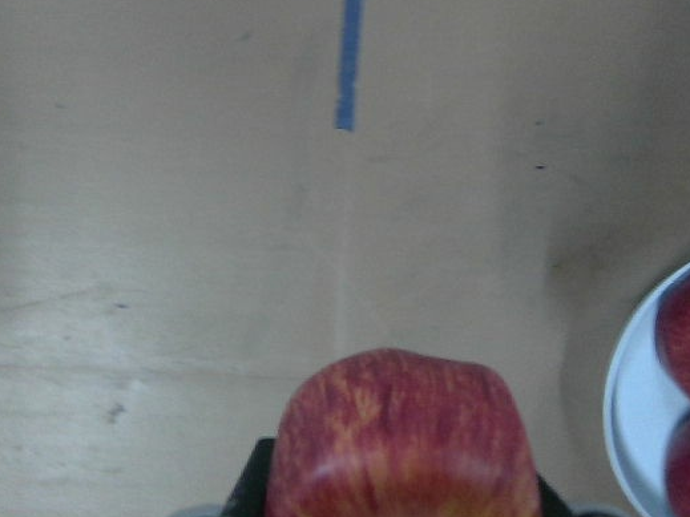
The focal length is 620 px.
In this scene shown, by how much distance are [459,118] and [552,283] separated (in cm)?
10.5

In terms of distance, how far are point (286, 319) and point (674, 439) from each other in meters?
0.227

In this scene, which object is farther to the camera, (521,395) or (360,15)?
(521,395)

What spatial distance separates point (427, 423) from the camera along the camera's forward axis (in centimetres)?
12.2

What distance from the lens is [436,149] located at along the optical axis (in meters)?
0.333

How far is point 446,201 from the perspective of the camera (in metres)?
0.337

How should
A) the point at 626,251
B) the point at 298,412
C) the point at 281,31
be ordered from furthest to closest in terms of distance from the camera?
the point at 626,251 → the point at 281,31 → the point at 298,412

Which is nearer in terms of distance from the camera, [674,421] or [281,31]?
[281,31]

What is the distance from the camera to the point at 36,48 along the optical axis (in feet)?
1.044

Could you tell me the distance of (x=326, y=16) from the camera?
0.322 meters

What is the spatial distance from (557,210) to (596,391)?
106 mm

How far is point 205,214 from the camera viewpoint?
1.090ft

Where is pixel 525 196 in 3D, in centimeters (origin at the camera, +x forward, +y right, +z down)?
(33.8, 9.9, -3.4)

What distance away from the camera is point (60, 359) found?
33.8 centimetres

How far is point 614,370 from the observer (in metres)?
0.340

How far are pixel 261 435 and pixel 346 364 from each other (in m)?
0.223

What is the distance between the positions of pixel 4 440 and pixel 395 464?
30.8 cm

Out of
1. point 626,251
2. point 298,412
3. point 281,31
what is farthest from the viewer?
point 626,251

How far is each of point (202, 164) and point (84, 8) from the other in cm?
10.0

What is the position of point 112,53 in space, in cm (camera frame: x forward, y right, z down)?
(32.0, -12.2, -10.8)

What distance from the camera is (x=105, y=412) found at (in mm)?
343

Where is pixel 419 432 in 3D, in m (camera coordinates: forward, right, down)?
(0.120, 0.014, 0.034)
